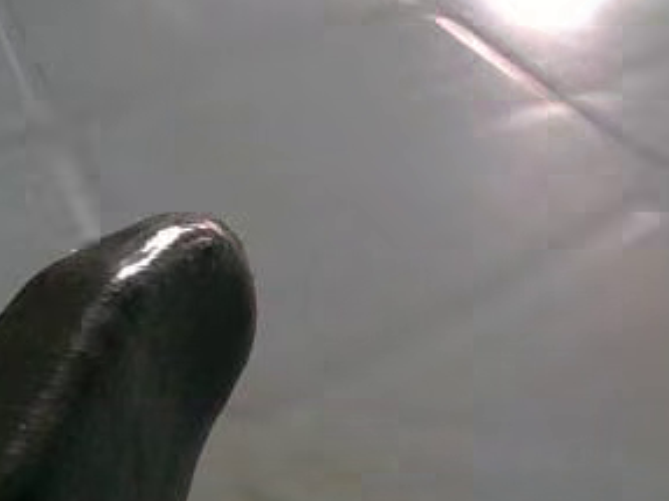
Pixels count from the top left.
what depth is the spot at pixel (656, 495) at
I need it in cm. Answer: 14.0 centimeters.
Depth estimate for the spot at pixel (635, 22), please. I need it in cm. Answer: 28.4 centimeters.
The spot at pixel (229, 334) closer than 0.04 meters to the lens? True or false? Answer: False.
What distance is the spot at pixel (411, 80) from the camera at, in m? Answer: 0.263 meters.
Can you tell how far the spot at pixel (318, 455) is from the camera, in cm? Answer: 15.6 centimeters.
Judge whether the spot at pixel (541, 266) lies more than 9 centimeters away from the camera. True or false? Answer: True.
